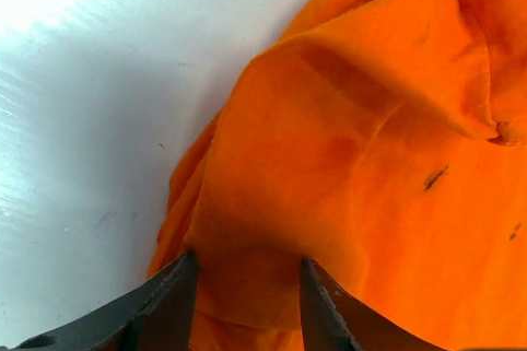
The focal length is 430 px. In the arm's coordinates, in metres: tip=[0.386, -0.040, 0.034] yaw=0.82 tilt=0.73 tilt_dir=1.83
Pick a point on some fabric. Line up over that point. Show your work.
Fabric: at (417, 143)
Where the gripper would land: (247, 265)
Offset right in the image ≈ 0.088 m
Offset up in the image ≈ 0.037 m
Image right, in the arm's axes = (cos(yaw), sin(yaw)) = (cos(0.82), sin(0.82)) = (0.682, 0.731)
Image up, in the arm's axes = (-sin(yaw), cos(yaw)) = (-0.731, 0.682)
Move = offset right × image right + offset up × image up = 0.088 × (0.682, 0.731) + 0.037 × (-0.731, 0.682) = (0.033, 0.090) m
Goal = tip + move = (0.386, -0.040) + (0.033, 0.090) = (0.419, 0.050) m
Length of the move = √(0.033² + 0.090²) = 0.096 m
Lined up to begin with (within 0.02 m)? 0.096 ≥ 0.02, so no
